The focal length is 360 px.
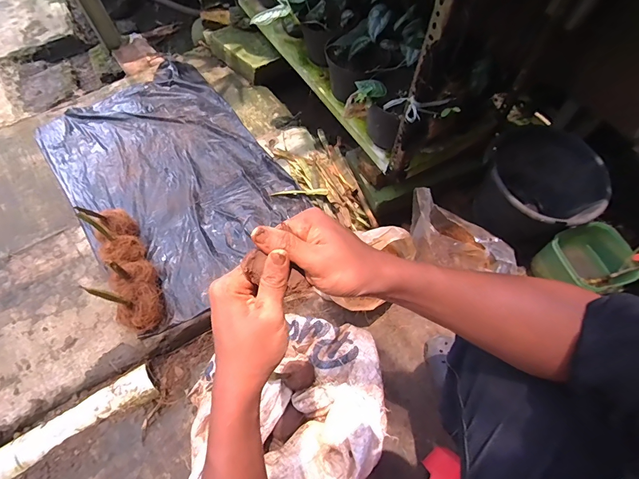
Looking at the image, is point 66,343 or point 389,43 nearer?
point 66,343

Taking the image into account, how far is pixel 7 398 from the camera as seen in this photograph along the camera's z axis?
0.831m

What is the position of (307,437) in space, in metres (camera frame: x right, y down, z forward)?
(-0.023, 0.394, 0.709)

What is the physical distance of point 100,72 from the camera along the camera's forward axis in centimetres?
138.0

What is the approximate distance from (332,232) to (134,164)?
1047 mm

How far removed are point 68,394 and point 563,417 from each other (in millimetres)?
991

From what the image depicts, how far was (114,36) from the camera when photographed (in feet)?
4.555

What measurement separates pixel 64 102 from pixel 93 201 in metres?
0.527

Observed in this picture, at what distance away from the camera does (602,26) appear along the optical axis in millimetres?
837

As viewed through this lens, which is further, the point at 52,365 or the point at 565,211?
the point at 565,211

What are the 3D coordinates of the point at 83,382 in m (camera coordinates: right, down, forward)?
(-0.568, 0.344, 0.855)

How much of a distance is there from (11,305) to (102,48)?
3.457ft

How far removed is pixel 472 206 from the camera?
1032mm

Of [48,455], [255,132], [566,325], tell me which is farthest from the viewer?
[255,132]

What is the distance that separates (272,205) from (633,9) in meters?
0.934

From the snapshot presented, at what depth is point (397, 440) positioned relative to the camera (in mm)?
781

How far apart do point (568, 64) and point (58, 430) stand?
1.485 metres

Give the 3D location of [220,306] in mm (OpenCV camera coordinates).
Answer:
(-85, 58, 304)

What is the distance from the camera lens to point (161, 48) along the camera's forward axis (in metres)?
1.633

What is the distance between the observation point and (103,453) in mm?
792

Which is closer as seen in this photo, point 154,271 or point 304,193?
point 154,271

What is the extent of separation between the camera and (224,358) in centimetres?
30.1

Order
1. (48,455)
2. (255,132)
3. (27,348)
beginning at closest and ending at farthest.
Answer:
(48,455) → (27,348) → (255,132)
